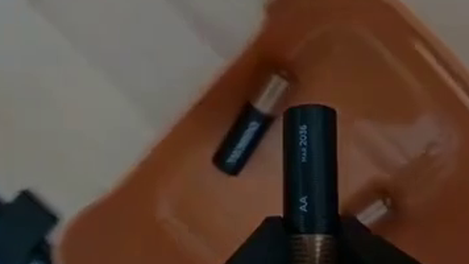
| L/R of the orange tray at <465, 184> w.r.t. gripper | right |
| vertical aim offset for the black AA battery at <307, 169>, gripper frame | up 2 centimeters |
| the orange tray at <465, 184> forward separation from the jaw tips along the gripper's axis | 6 centimeters |
| the black AA battery at <307, 169> camera distance | 10 centimeters |
